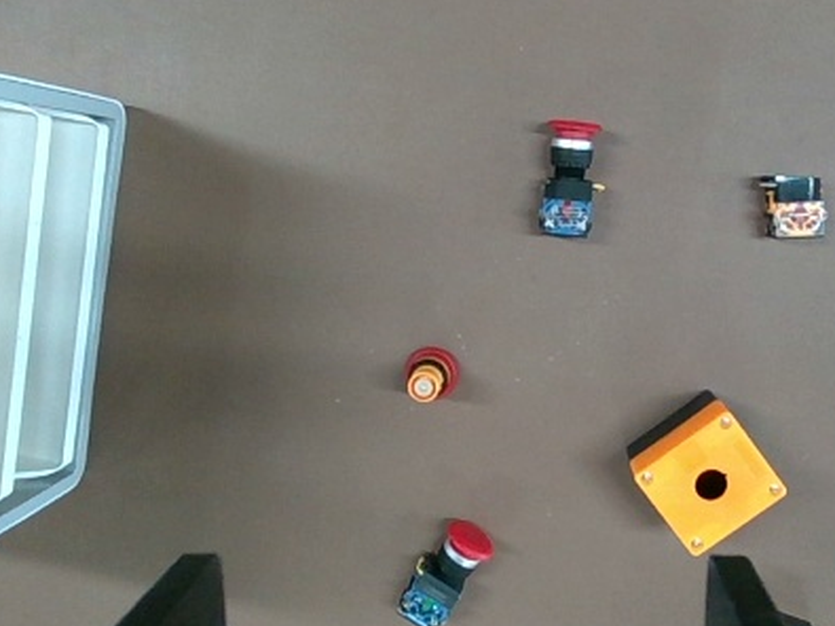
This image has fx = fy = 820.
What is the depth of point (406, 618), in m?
0.60
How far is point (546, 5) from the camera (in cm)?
56.8
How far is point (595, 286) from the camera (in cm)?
59.4
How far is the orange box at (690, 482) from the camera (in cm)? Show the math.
Physical size ~ 7.8 cm
Endpoints: (656, 507), (751, 439)
Apparent size = sqrt((751 - 656)**2 + (507 - 439)**2) = 117 px
Distance from the camera = focal length * physical size / apparent size = 820 * 7.8 / 117 = 54.7 cm
